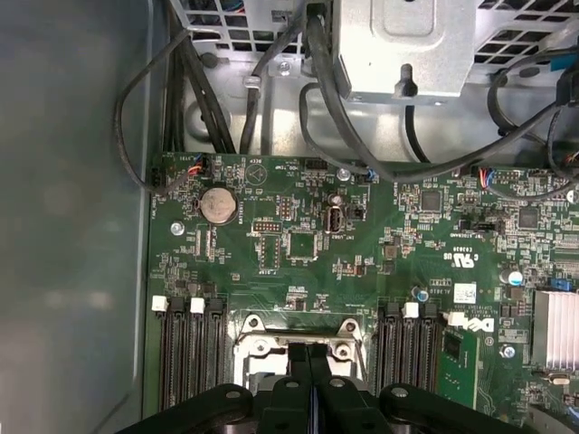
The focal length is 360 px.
Depth reading at the spot at (50,267)? Tell me briefly.
Answer: The camera sees the spot at (50,267) at a depth of 12 cm.
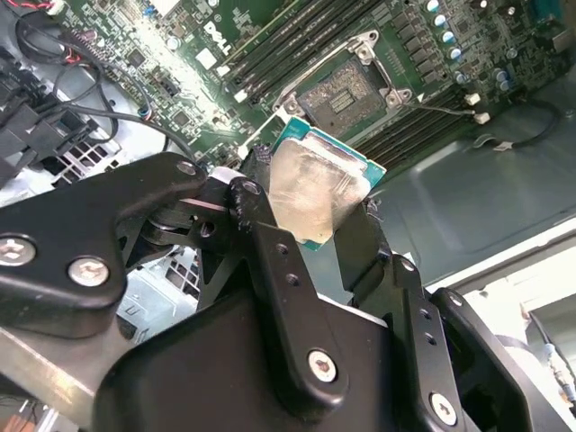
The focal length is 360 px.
Depth reading at the spot at (85,54)? Tell me briefly.
Answer: The camera sees the spot at (85,54) at a depth of 28 cm.
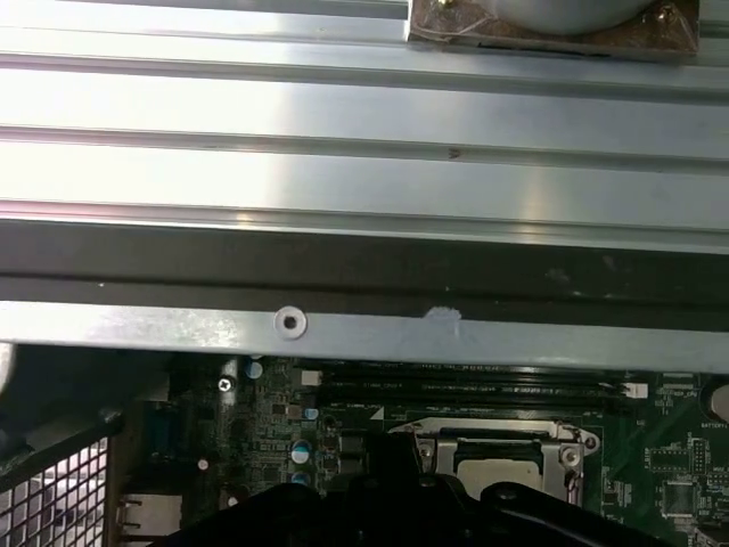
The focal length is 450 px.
Depth reading at the spot at (185,157)? Tell me briefly.
Answer: The camera sees the spot at (185,157) at a depth of 24 cm.
